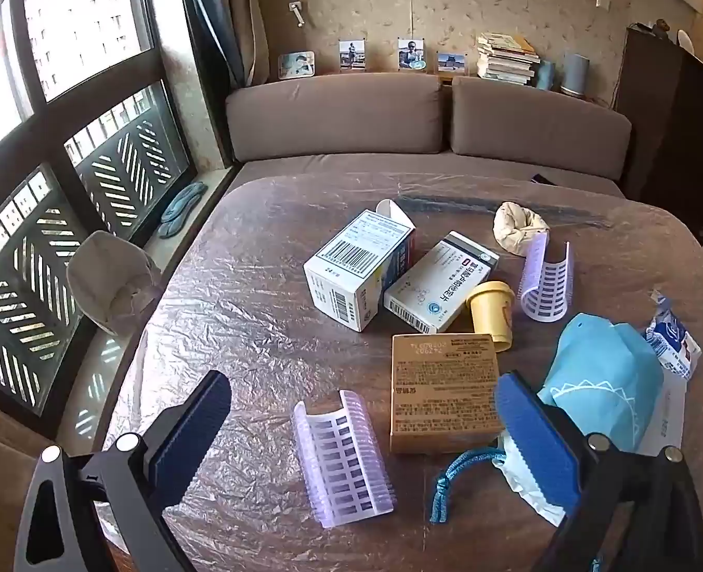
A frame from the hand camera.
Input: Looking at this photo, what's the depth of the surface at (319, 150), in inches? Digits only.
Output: 50.7
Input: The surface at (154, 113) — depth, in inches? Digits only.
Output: 42.6
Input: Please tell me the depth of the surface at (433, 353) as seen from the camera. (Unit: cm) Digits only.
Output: 16.3
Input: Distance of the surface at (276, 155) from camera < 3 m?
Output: yep
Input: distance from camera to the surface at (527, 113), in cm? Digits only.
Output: 103.1
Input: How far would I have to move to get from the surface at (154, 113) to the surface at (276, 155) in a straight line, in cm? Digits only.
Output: 63.8
